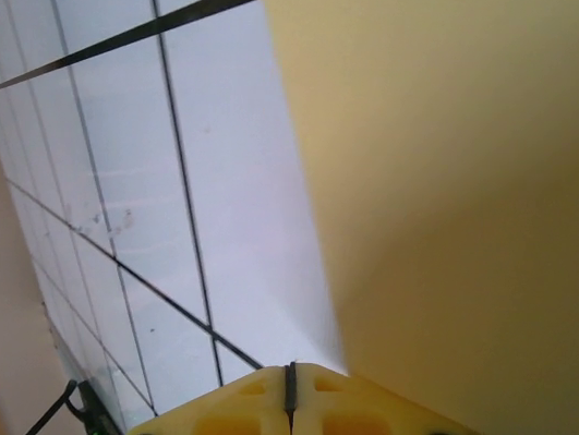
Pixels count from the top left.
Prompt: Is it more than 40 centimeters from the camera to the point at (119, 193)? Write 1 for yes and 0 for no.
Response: 0

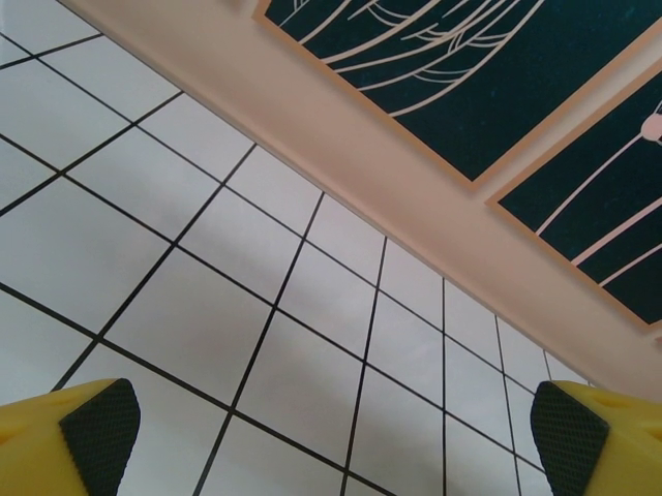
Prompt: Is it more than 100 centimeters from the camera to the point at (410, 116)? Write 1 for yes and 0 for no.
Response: 0

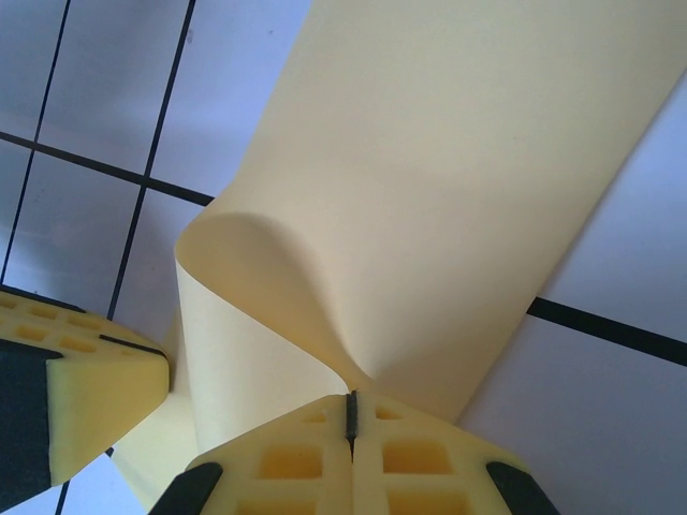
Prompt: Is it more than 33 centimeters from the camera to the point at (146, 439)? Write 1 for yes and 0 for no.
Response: 0

